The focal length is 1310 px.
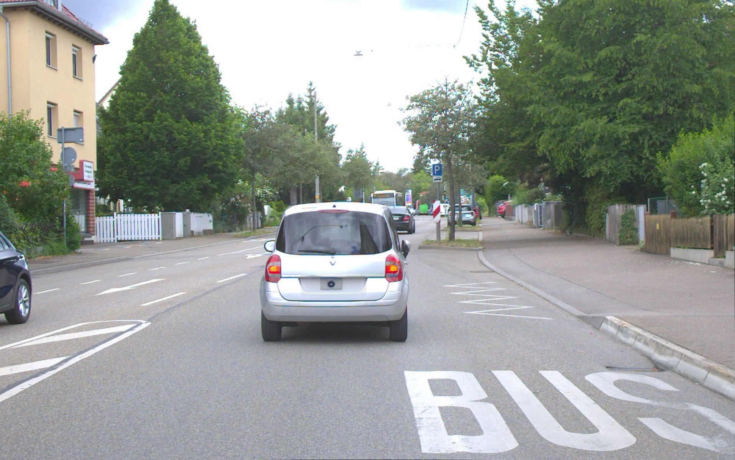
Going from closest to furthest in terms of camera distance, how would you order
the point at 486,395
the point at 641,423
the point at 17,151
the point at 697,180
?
the point at 641,423, the point at 486,395, the point at 697,180, the point at 17,151

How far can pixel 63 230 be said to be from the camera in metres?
43.1

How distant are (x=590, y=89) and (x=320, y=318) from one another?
106 ft

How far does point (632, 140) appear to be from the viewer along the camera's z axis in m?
40.0

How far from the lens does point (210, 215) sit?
69.1 meters

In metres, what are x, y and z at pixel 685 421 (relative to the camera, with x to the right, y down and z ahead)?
(2.31, 1.40, 9.46)

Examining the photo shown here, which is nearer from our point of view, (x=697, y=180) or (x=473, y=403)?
(x=473, y=403)

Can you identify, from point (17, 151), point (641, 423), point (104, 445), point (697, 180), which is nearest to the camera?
point (104, 445)

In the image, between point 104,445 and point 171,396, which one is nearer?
point 104,445

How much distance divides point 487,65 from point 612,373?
33737 mm

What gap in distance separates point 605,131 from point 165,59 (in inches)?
1286

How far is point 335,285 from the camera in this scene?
13.9 metres

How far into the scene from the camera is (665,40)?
38763mm

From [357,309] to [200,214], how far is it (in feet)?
173

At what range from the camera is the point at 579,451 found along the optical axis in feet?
27.1

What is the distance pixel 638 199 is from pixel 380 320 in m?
29.0

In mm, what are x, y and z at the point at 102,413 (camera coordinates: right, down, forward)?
(-1947, 1383, 9706)

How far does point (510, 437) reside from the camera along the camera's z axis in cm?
870

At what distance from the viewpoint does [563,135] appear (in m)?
41.5

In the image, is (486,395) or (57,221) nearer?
(486,395)

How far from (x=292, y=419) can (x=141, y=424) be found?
1.07 meters

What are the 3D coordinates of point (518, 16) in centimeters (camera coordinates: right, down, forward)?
(539, -730, 4612)

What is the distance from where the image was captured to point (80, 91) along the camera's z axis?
180ft
